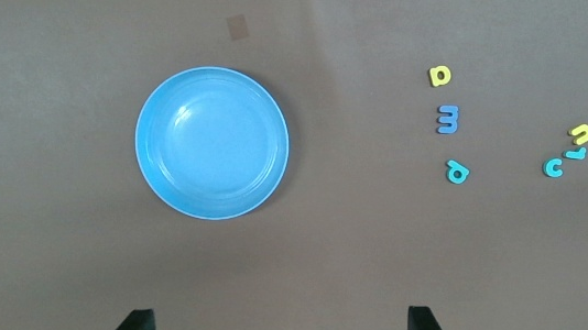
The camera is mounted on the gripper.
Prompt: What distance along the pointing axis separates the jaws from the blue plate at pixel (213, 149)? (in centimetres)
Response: 40.8

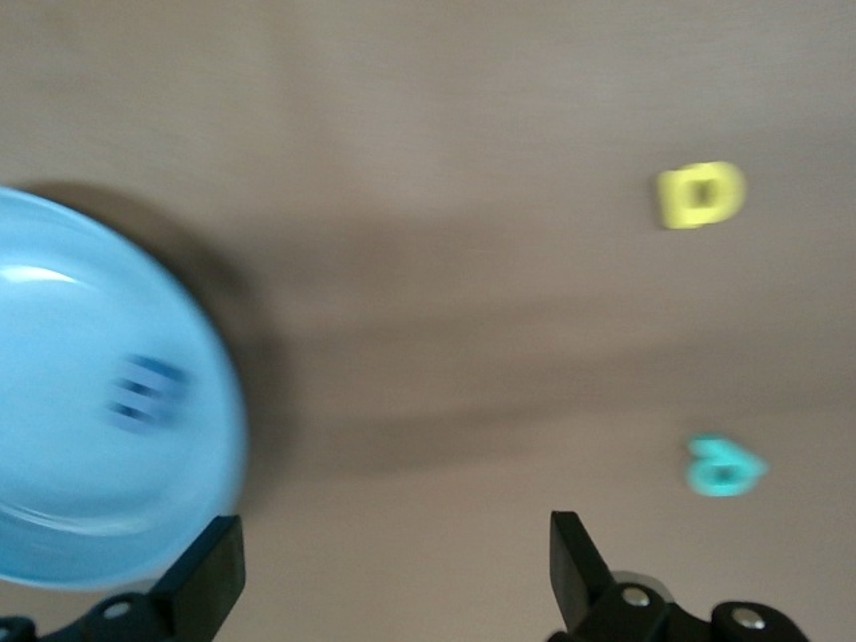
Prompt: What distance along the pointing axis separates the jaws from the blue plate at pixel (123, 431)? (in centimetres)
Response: 9.0

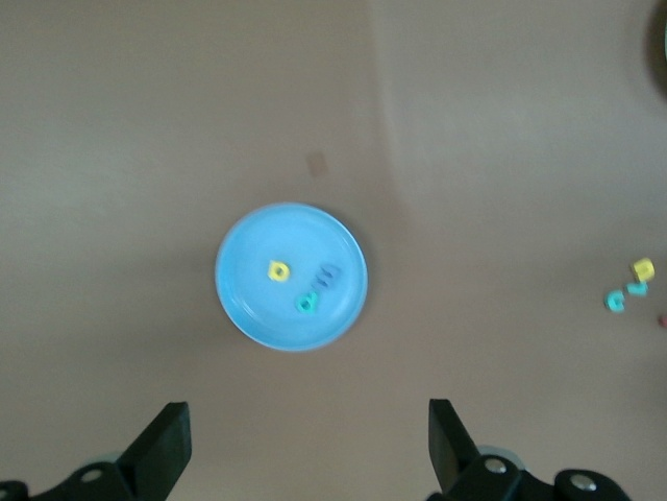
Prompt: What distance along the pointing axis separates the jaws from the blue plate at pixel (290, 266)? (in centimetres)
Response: 38.9

